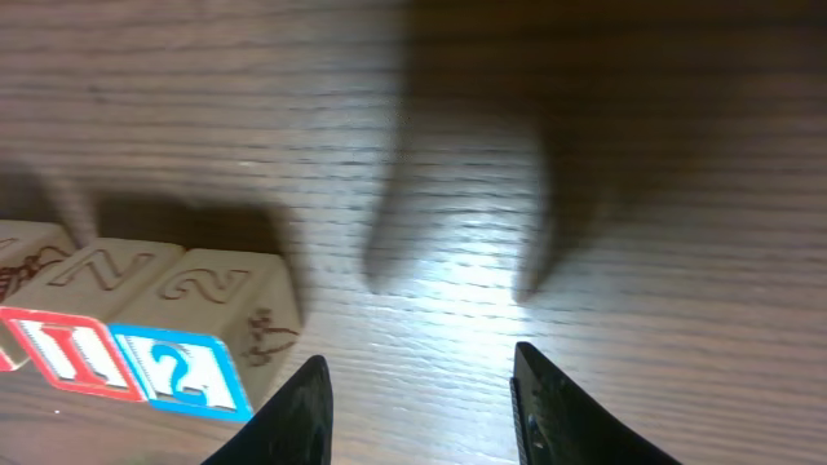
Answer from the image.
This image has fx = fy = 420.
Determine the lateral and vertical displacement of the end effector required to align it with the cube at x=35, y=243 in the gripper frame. left 10.3 centimeters and up 2.0 centimeters
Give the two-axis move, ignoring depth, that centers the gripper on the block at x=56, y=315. left 7.9 centimeters and up 1.5 centimeters
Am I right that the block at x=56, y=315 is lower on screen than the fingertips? no
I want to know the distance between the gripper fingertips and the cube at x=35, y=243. 10.9 centimeters
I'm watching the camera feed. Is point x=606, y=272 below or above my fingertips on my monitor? above
